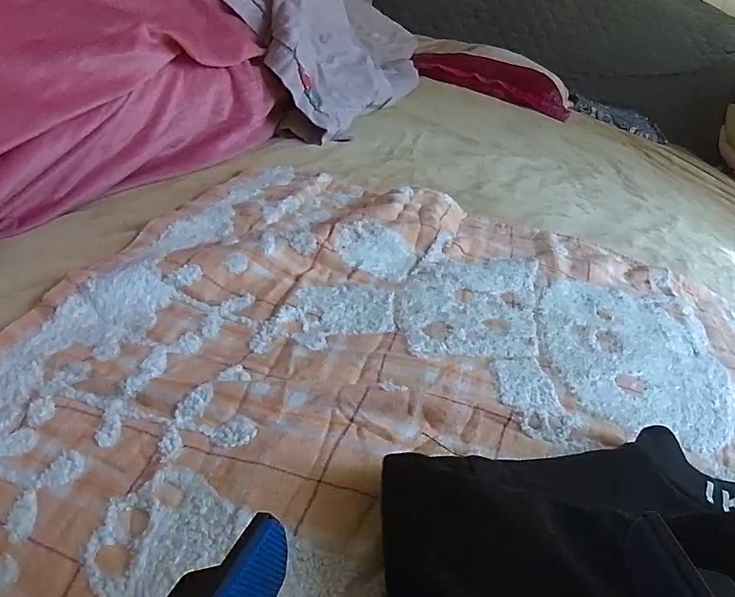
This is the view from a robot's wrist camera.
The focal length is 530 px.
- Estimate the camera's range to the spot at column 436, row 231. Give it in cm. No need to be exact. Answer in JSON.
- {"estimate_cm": 46}
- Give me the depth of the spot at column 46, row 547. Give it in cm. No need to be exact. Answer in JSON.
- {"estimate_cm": 17}
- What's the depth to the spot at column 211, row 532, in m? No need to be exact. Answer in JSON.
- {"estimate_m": 0.20}
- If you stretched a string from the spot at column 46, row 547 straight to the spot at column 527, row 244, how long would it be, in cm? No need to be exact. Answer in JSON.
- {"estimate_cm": 47}
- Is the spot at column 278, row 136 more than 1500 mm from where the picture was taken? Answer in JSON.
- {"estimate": false}
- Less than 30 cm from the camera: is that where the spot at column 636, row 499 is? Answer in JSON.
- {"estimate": true}
